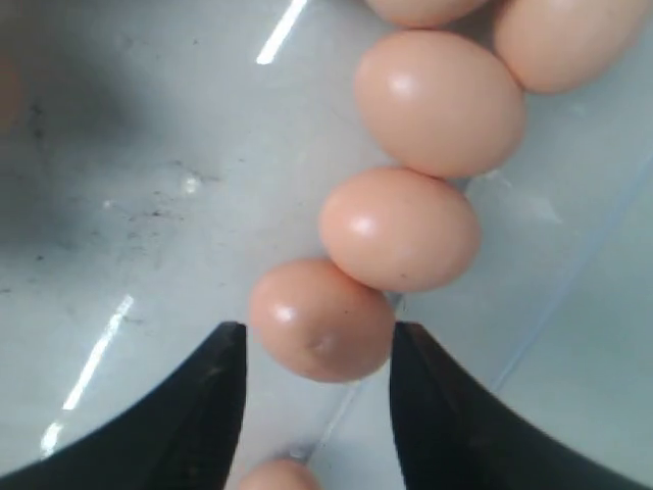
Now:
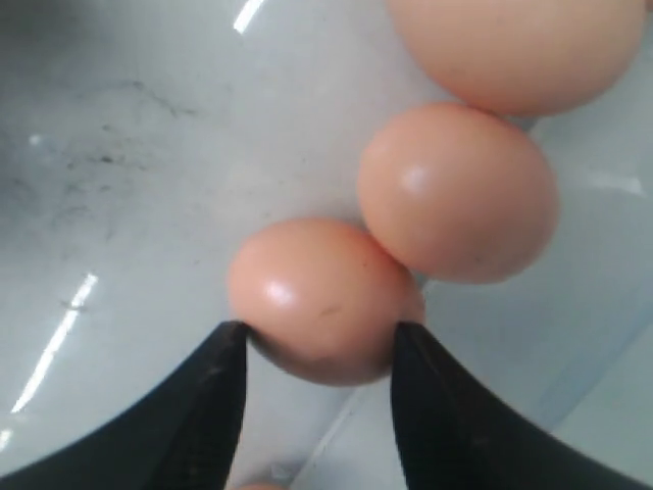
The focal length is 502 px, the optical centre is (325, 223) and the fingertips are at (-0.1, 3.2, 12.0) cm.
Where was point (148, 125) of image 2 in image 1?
[185, 189]
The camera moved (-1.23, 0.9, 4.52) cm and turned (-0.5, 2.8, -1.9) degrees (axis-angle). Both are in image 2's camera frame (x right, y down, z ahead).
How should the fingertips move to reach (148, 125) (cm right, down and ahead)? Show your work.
In image 1: (185, 189)
Lens distortion: small
Corrected for the turn = (185, 189) rotated by (0.5, -2.8, 1.9) degrees = (159, 179)
Parallax in y = 179 − 125 = 54 px
Pixels from centre = 179 − 223 = -44 px
Depth = (focal length × move down − pixels from centre × move ahead) ÷ parallax = (502 × 0.9 − (-44) × 4.52) ÷ 54 = (451.8 − (-198.88)) ÷ 54 = 650.68 ÷ 54 = 12.0 cm
Right of the camera = (x − centre x) × depth ÷ focal length = (148 − 325) × 12.0 ÷ 502 = -4.2 cm
Down from the camera = (y − centre y) × depth ÷ focal length = (125 − 223) × 12.0 ÷ 502 = -2.3 cm
From the fingertips = (right, down, depth) − fingertips = (-4.2, -2.3, 12.0) − (-0.1, 3.2, 12.0) = (-4.1, -5.5, 0.0) cm
Between the fingers? no
